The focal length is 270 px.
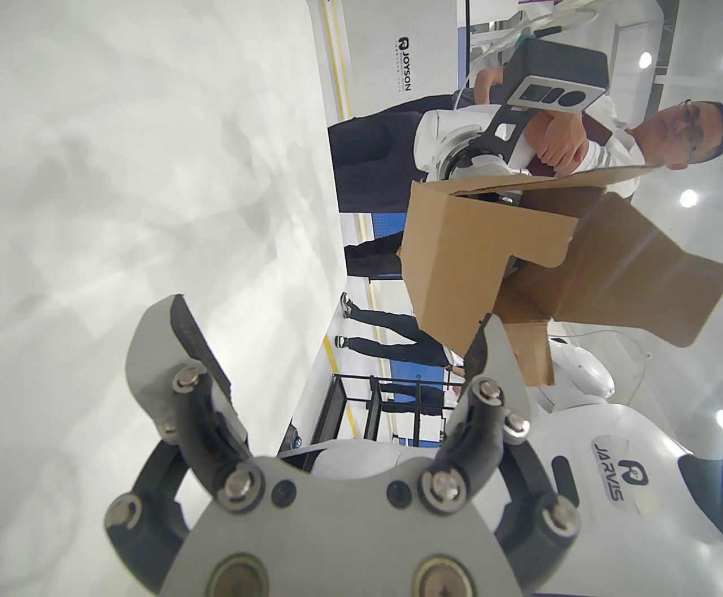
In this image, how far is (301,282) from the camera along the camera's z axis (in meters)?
0.480

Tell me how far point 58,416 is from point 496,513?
0.477 metres

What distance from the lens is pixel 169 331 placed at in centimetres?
8.1

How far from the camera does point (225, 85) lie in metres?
0.273

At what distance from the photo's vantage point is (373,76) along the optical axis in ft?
7.717

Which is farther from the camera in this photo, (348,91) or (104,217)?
(348,91)

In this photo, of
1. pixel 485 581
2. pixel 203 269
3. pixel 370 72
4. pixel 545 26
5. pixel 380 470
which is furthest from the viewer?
pixel 545 26

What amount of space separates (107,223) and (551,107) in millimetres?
330

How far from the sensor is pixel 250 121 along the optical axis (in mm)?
317

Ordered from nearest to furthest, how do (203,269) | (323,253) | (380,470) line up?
1. (203,269)
2. (380,470)
3. (323,253)

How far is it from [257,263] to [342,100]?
292.0cm

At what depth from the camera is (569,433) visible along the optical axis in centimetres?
37.1

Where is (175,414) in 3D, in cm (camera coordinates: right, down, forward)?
(-4.4, 2.9, 6.8)

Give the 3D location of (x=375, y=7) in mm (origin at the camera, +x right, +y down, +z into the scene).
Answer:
(242, -2382, 2019)

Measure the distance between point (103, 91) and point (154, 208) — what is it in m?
0.079

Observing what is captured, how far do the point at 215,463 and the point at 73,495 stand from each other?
0.178 meters

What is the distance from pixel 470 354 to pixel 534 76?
0.195 metres

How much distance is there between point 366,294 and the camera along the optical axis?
11.573 feet

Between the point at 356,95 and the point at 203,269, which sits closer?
the point at 203,269

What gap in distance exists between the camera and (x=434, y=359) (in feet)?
7.110

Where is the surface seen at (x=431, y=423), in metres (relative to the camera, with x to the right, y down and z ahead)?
(1.222, 1.707, 3.811)

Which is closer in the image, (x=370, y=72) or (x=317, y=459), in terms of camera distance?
(x=317, y=459)

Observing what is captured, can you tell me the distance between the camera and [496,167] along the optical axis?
24.1cm
